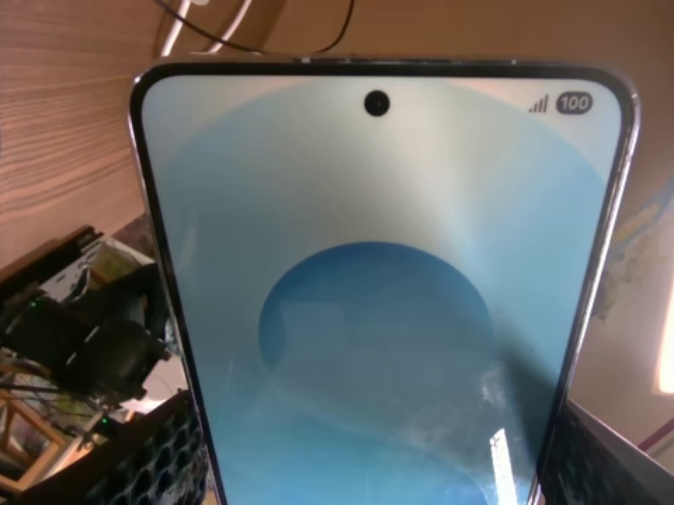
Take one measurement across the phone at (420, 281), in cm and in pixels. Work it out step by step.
Physical span ~ 6.9 cm
Edge pixels: (166, 281), (596, 281)
Span in the image = 596 - 166 = 430 px
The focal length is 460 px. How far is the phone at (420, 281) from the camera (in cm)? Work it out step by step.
Depth = focal length * physical span / span in the image = 460 * 6.9 / 430 = 7.4 cm
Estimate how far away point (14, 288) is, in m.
0.463
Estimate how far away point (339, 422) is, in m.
0.086
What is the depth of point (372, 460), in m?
0.090
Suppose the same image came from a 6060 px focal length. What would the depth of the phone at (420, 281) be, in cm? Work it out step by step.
Depth = focal length * physical span / span in the image = 6060 * 6.9 / 430 = 97.2 cm
